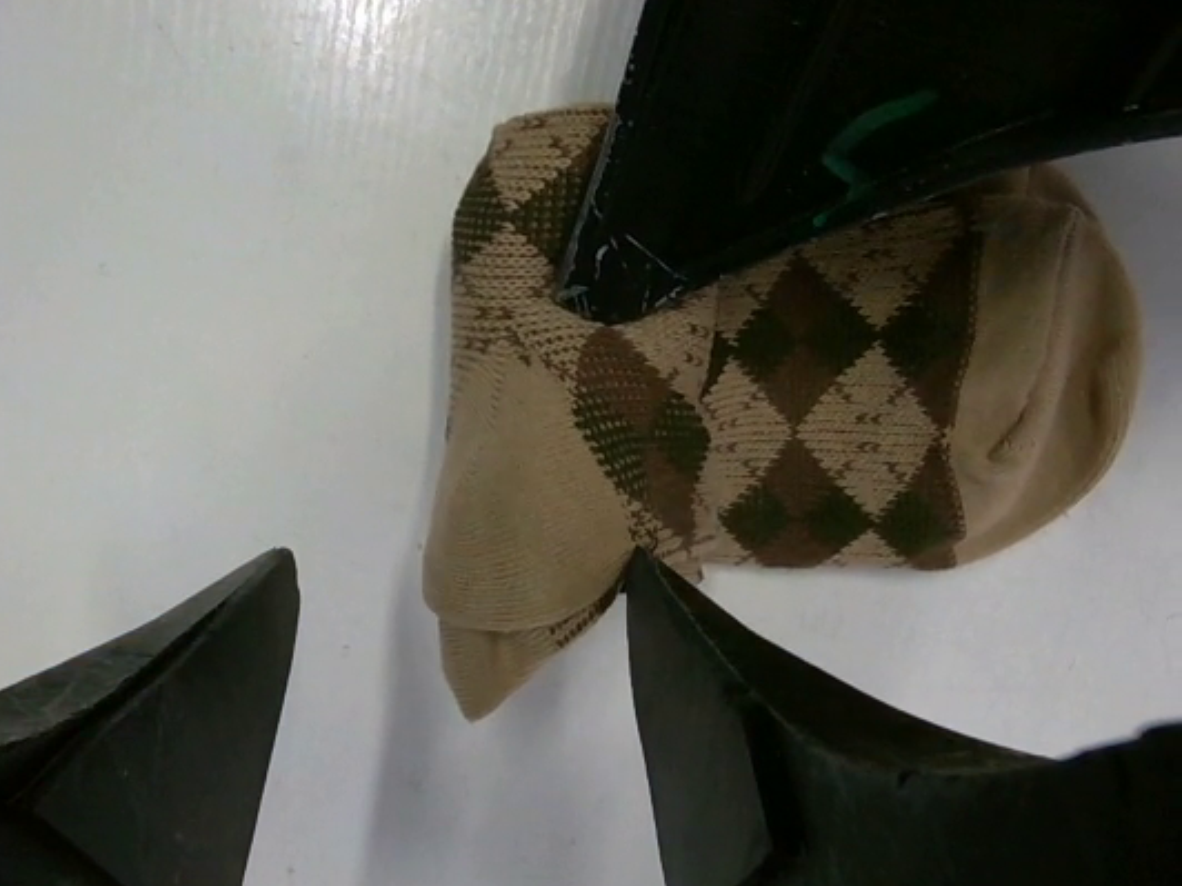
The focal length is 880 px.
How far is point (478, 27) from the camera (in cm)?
17.9
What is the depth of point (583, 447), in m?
0.158
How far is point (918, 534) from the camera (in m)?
0.183
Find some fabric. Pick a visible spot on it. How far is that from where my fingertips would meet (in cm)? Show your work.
Where the fingertips would meet: at (458, 574), depth ≈ 14.9 cm
Fabric: at (903, 391), depth ≈ 17.7 cm
Forward = object depth - fingertip depth = 17.7 - 14.9 = 2.8 cm
Right of the fingertips ≈ 9.0 cm
Down from the fingertips ≈ -3.4 cm
Distance = √(forward² + right² + down²) = √(2.8² + 9.0² + (-3.4)²) = 10.0 cm
